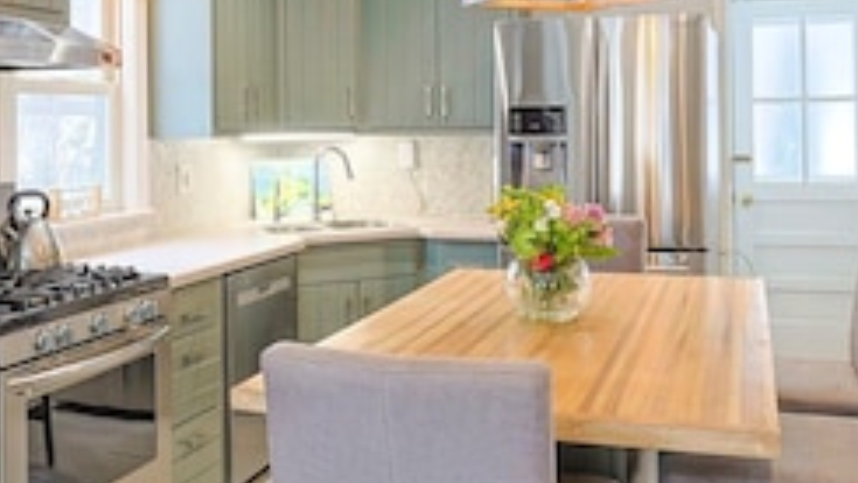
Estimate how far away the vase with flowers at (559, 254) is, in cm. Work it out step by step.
Edge pixels: (551, 186), (551, 322)
Real size ≈ 32.5 cm
Size in pixels = 322 - 186 = 136 px
Focal length ≈ 1070 px
Distance = focal length * real size / size in pixels = 1070 * 32.5 / 136 = 255.7 cm
